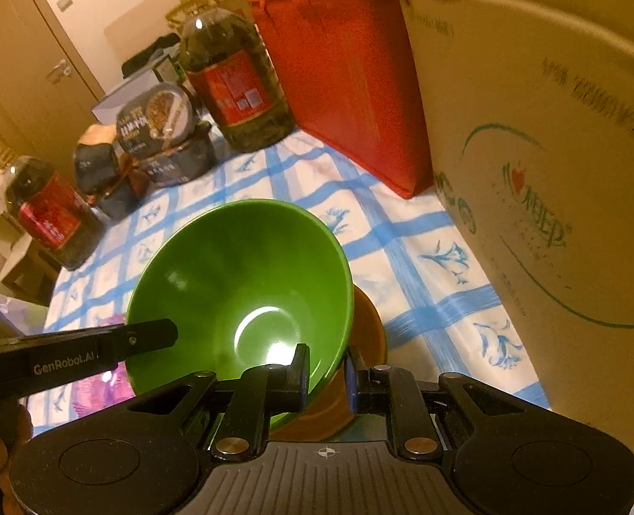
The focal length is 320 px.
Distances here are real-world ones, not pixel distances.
Any idea how far the spot at pixel <97, 255> is from the spot at pixel <490, 405>? Around 748 mm.
Guess how far the orange bowl at <368, 322> is from the lens. Around 184 mm.
I'd like to know the distance between the spot at pixel <251, 346> and the spot at pixel <177, 291>. Around 60 mm.
